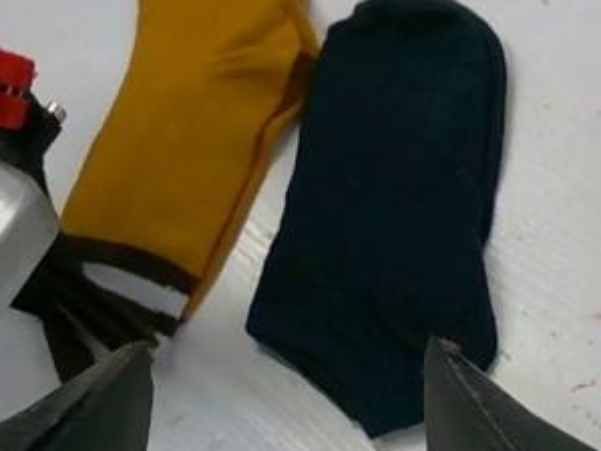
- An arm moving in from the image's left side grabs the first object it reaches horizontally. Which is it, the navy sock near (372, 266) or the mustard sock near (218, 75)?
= the mustard sock
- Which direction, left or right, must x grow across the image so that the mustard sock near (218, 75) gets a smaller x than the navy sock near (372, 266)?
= right
